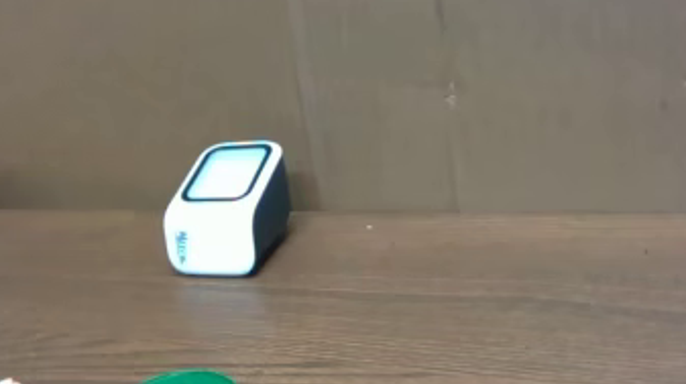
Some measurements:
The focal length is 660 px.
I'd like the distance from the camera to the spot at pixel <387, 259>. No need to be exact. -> 57 cm.
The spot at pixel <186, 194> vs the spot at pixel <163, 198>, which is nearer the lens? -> The spot at pixel <186, 194>.
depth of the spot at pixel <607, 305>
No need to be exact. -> 46 cm.
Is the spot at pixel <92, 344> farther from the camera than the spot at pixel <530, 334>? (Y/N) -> Y.
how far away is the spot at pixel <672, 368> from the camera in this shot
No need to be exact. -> 39 cm.
